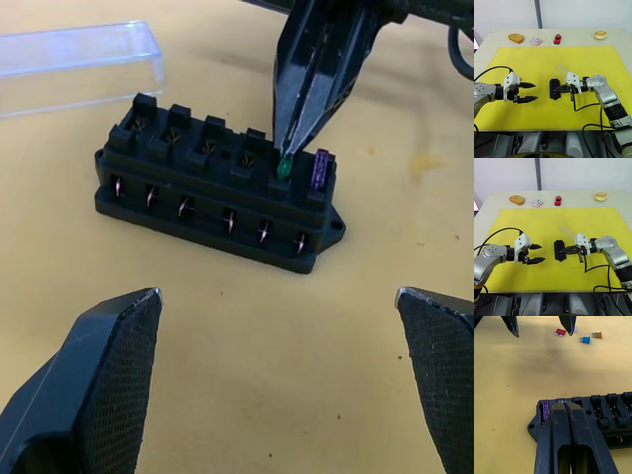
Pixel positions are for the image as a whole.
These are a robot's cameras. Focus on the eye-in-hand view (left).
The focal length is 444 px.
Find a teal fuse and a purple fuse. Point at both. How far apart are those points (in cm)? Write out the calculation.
Teal fuse: pixel (282, 168), depth ≈ 17.1 cm
Purple fuse: pixel (322, 168), depth ≈ 16.7 cm
Offset across the image ≈ 1.5 cm
Depth offset = 17.1 − 16.7 = 0.4 cm
Straight-line distance = √(offset across the image² + depth offset²) = √(1.5² + 0.4²) = 1.6 cm
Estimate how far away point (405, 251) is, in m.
0.20
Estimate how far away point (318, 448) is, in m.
0.14
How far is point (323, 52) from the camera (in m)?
0.17
